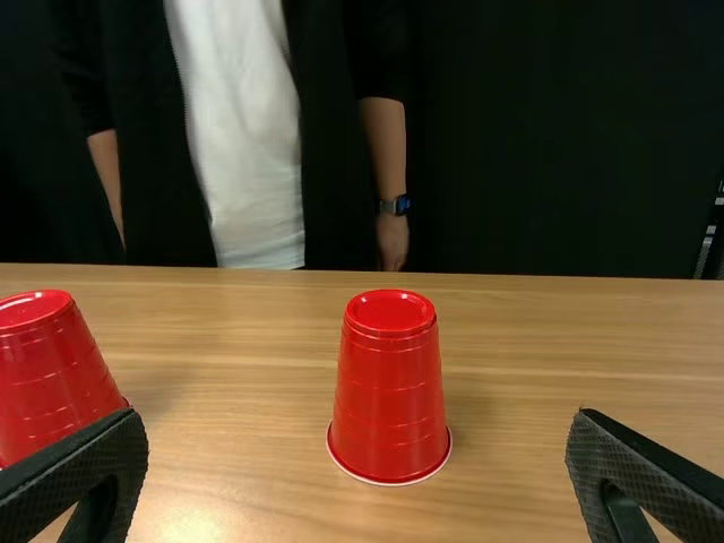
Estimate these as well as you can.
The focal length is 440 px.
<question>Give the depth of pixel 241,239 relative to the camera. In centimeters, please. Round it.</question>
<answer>About 70cm</answer>
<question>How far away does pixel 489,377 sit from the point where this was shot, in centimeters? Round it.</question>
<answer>About 41cm</answer>
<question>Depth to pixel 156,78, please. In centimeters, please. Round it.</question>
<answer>About 61cm</answer>
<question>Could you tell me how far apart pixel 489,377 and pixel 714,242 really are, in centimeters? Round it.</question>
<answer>About 83cm</answer>
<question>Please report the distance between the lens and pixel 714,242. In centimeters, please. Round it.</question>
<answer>About 92cm</answer>
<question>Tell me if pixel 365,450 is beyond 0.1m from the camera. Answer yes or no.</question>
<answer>Yes</answer>
